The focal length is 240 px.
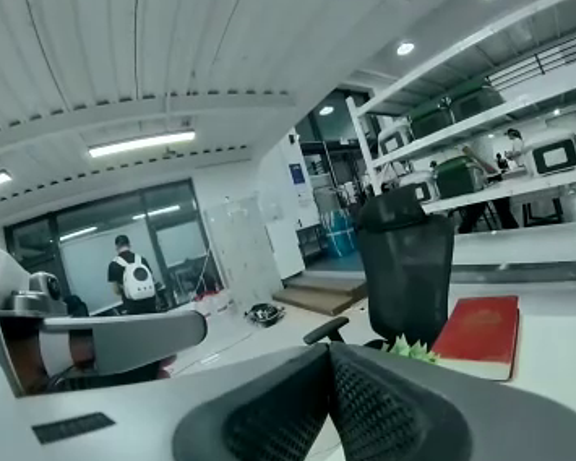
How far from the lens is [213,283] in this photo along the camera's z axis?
4310 mm

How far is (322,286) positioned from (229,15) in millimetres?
3315

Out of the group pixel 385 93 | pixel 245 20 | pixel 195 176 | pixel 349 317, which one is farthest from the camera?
pixel 195 176

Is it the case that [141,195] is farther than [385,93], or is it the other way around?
[141,195]

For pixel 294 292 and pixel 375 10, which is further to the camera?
pixel 294 292

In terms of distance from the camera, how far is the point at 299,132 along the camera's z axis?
5.867 m

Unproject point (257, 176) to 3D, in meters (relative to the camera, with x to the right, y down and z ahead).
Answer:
(-0.631, -1.086, 4.880)

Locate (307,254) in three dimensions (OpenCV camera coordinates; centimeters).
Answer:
(40.1, 49.5, 509.5)

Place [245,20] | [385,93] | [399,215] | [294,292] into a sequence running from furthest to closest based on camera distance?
[294,292] > [245,20] > [385,93] > [399,215]

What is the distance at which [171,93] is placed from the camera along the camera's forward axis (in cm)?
243.3

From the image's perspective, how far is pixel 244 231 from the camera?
4292mm

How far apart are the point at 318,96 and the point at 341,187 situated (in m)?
3.256

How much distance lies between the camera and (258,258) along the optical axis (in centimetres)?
431.0

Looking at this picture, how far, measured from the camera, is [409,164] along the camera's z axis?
6.802 ft

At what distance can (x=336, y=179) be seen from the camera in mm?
6031

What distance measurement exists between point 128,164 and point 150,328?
4.567 metres

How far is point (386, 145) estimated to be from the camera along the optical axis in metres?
1.776

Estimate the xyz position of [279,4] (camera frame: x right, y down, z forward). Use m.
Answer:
(-0.135, -1.862, 1.598)

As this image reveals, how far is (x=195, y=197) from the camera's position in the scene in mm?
4372

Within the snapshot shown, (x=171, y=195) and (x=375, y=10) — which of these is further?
(x=171, y=195)

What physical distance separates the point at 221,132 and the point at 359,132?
2.558 m

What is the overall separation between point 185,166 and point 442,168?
4.078 metres

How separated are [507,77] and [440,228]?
525.5cm
